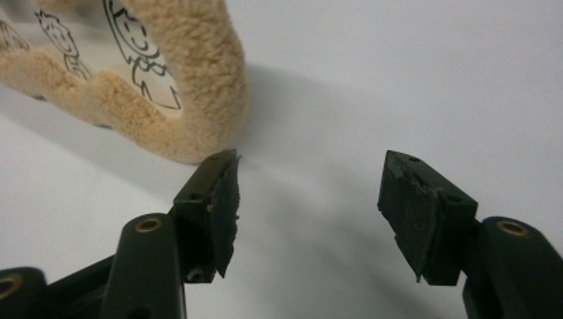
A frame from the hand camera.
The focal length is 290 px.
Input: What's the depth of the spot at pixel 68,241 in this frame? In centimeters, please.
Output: 17.5 cm
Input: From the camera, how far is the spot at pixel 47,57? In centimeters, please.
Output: 21.5 cm
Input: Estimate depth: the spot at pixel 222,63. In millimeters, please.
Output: 122 mm
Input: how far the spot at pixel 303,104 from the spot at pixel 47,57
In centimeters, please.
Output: 19.5 cm
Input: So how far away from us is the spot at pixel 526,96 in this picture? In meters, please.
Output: 0.179 m
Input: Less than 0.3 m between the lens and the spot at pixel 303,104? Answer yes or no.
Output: Yes
